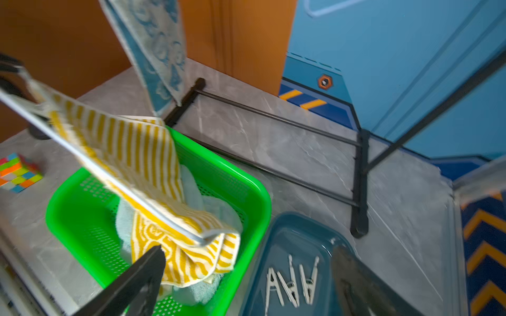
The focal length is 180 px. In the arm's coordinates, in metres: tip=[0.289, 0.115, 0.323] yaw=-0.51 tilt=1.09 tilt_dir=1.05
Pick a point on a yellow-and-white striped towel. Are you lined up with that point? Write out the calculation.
Yellow-and-white striped towel: at (129, 145)
Spot straight below the gripper: (243, 278)
Error right in the picture: about -0.218 m
Error up in the picture: about 0.187 m
Picture right, in the arm's axes = (cos(yaw), sin(yaw)) = (cos(-0.51), sin(-0.51)) = (0.873, -0.488)
Picture up, in the arm's axes = (-sin(yaw), cos(yaw)) = (0.488, 0.873)
Move = error right * picture right + error up * picture up = -0.218 * (0.873, -0.488) + 0.187 * (0.488, 0.873) = (-0.099, 0.270) m
Goal = tip + move = (0.289, 0.115) + (-0.099, 0.270) = (0.190, 0.385) m
Distance to move = sqrt((-0.099)^2 + 0.270^2) = 0.288 m
Lined up (within 0.02 m)? 0.288 >= 0.02, so no
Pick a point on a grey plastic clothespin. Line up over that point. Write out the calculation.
Grey plastic clothespin: at (308, 282)
Spot straight below the gripper: (243, 278)
Error right in the picture: about 0.129 m
Error up in the picture: about 0.000 m
Picture right, in the arm's axes = (cos(yaw), sin(yaw)) = (cos(-0.51), sin(-0.51)) = (0.873, -0.488)
Picture up, in the arm's axes = (-sin(yaw), cos(yaw)) = (0.488, 0.873)
Move = error right * picture right + error up * picture up = 0.129 * (0.873, -0.488) + 0.000 * (0.488, 0.873) = (0.113, -0.063) m
Goal = tip + move = (0.289, 0.115) + (0.113, -0.063) = (0.402, 0.052) m
Distance to move = sqrt(0.113^2 + (-0.063)^2) = 0.129 m
Lined up to begin with (within 0.02 m)? 0.129 >= 0.02, so no
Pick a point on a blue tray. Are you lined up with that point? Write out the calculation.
Blue tray: at (297, 236)
Spot straight below the gripper: (243, 278)
Error right in the picture: about 0.119 m
Error up in the picture: about 0.079 m
Picture right, in the arm's axes = (cos(yaw), sin(yaw)) = (cos(-0.51), sin(-0.51)) = (0.873, -0.488)
Picture up, in the arm's axes = (-sin(yaw), cos(yaw)) = (0.488, 0.873)
Move = error right * picture right + error up * picture up = 0.119 * (0.873, -0.488) + 0.079 * (0.488, 0.873) = (0.142, 0.011) m
Goal = tip + move = (0.289, 0.115) + (0.142, 0.011) = (0.431, 0.126) m
Distance to move = sqrt(0.142^2 + 0.011^2) = 0.142 m
Lined up (within 0.02 m)? 0.142 >= 0.02, so no
